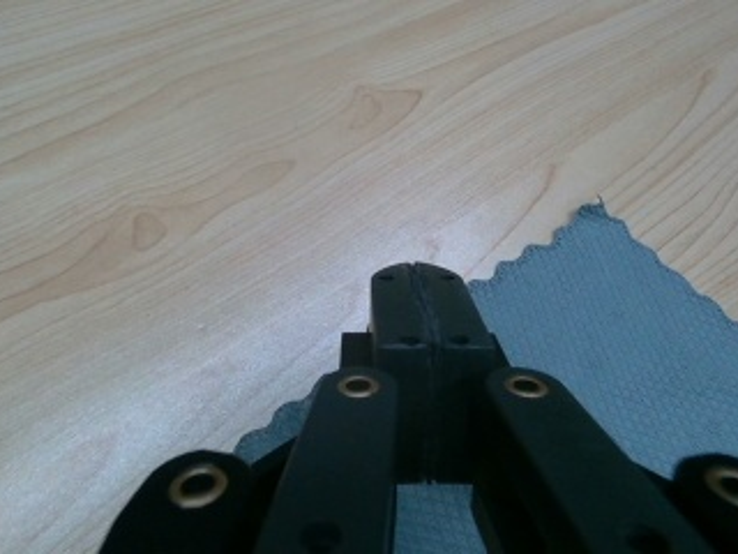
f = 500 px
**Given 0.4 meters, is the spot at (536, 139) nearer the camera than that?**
yes

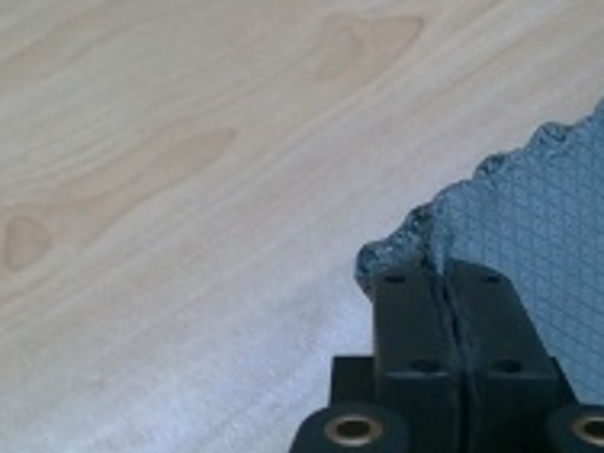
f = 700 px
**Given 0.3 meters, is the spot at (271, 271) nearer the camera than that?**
yes

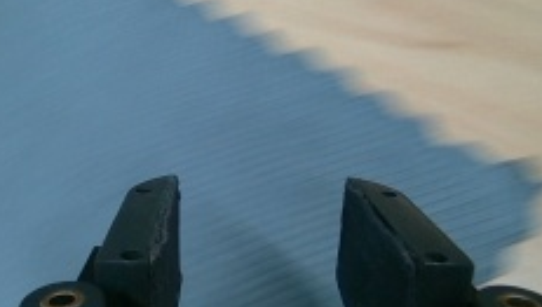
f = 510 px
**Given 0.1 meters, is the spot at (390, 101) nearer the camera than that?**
no

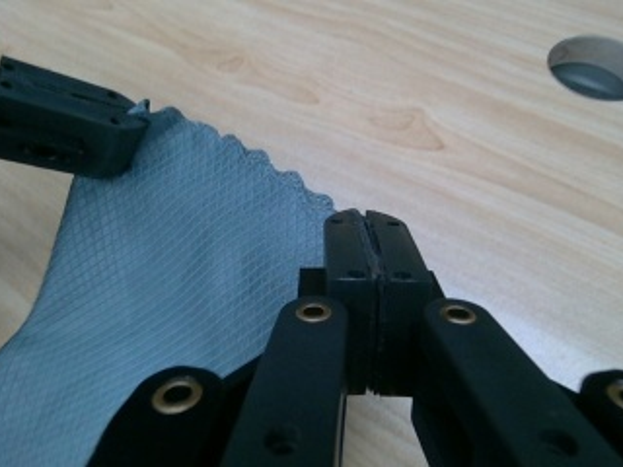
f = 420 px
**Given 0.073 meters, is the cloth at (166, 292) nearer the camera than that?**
no

